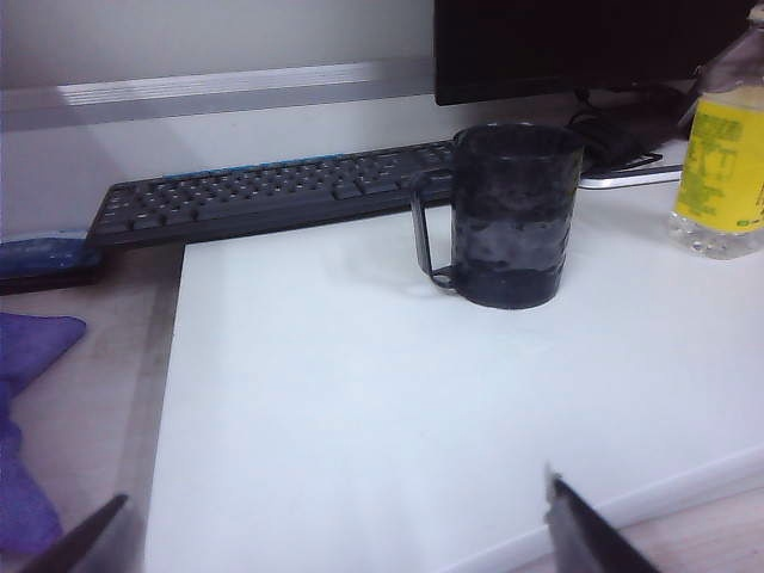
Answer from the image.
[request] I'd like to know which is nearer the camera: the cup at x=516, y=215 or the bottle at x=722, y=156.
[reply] The cup is nearer.
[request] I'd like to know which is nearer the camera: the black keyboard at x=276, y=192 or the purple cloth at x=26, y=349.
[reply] The purple cloth is nearer.
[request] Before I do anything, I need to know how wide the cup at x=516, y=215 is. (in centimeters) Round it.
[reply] About 10 cm, judging by the image.
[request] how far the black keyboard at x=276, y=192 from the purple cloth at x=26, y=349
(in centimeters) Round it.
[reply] Just about 22 cm.
